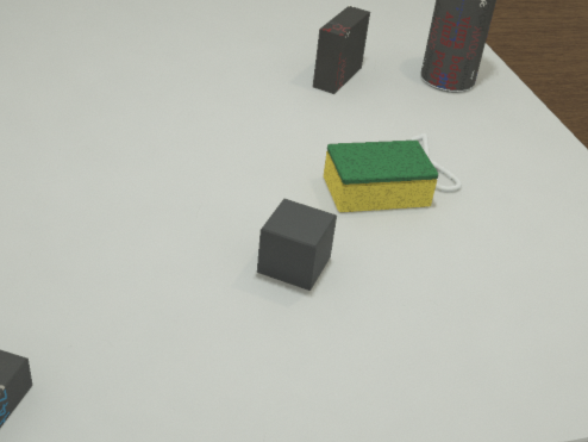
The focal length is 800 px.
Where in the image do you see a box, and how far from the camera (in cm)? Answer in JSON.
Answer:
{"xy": [341, 49], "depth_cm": 86.8}

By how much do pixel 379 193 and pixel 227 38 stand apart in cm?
37.1

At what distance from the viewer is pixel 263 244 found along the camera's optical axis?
24.87 inches

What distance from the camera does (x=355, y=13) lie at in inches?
35.67

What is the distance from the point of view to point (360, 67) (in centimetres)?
95.2

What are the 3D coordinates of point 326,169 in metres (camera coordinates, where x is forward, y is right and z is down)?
(0.754, 0.031, -0.048)

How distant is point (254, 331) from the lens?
60.1cm

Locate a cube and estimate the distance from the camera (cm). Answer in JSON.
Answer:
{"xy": [295, 243], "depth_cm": 61.8}

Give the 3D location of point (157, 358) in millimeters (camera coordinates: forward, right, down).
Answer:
(572, -97, 98)

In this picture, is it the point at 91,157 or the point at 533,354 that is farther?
the point at 91,157

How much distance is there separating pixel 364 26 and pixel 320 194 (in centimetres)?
26.6

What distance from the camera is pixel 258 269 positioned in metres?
0.649

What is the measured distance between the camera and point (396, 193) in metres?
0.726

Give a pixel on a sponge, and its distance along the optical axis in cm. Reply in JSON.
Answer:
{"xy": [379, 175], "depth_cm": 71.3}

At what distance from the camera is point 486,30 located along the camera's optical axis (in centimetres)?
89.3

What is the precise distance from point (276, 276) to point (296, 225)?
0.047 meters

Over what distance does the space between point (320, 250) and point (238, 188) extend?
0.144 metres

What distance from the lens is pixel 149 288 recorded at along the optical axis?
2.057 ft

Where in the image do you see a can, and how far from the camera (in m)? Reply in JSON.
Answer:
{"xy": [458, 31], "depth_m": 0.883}
